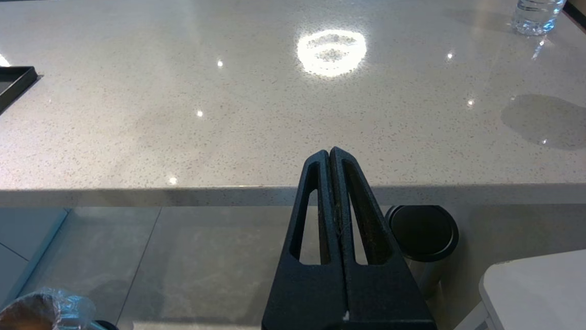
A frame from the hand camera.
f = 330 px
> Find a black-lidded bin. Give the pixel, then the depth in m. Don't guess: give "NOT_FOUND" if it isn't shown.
(423, 231), 0.881 m
